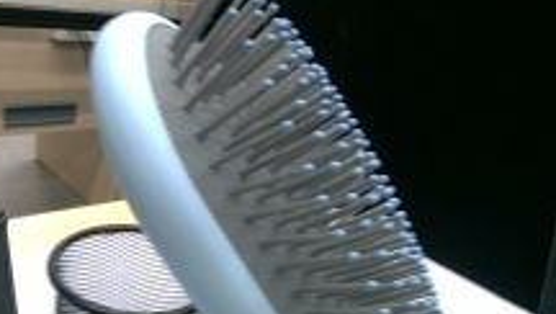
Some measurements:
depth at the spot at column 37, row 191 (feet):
6
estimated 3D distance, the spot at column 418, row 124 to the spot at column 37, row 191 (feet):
4
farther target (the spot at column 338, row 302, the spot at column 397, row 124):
spot at column 397, row 124
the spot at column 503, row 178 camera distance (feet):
4
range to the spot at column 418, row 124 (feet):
5
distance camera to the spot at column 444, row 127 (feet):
5
